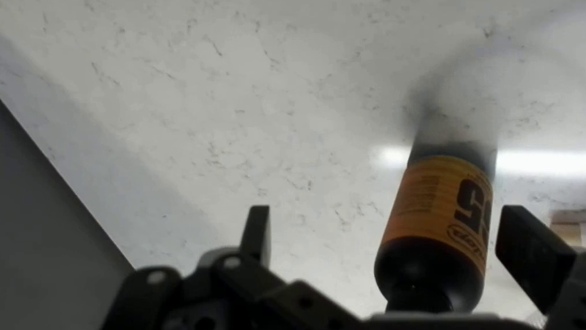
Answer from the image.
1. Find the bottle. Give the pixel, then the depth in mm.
437,213, 195 millimetres
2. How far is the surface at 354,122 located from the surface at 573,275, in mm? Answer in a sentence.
A straight line from the surface at 354,122 to the surface at 573,275 would be 151 millimetres long.
